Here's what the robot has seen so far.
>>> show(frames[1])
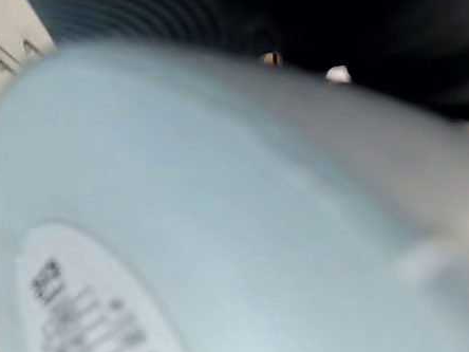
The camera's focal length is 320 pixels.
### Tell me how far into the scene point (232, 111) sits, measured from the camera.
About 4.7 centimetres.

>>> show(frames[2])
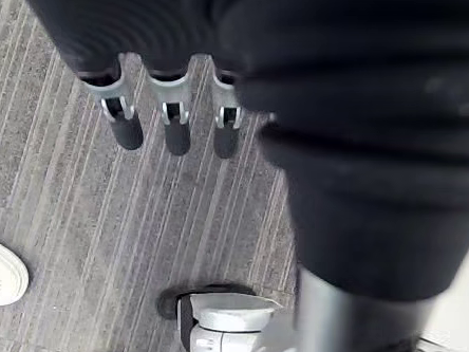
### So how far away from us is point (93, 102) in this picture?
About 53.1 centimetres.

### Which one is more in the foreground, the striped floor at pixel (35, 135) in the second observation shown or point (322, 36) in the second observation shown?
Point (322, 36) in the second observation shown.

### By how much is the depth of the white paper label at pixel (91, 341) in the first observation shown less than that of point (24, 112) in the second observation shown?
44.5 centimetres.

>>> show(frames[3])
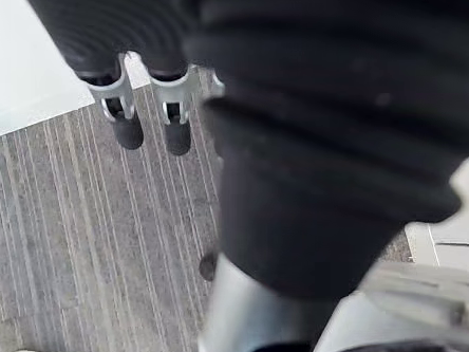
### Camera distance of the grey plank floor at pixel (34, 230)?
About 59.3 centimetres.

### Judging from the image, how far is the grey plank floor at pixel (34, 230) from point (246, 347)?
About 64.7 centimetres.

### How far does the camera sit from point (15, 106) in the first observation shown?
About 6.8 centimetres.

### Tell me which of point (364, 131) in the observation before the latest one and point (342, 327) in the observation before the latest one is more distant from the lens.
Point (342, 327) in the observation before the latest one.

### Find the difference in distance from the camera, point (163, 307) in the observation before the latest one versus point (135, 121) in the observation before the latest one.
About 36.1 centimetres.

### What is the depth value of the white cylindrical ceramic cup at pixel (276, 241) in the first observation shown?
About 4.4 centimetres.

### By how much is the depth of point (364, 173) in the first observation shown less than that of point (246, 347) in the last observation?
3.0 centimetres.

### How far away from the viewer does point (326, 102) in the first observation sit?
About 5.1 centimetres.

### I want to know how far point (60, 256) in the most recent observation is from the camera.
About 58.1 centimetres.

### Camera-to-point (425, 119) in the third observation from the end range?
About 5.6 centimetres.

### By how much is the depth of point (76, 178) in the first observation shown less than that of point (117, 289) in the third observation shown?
50.0 centimetres.

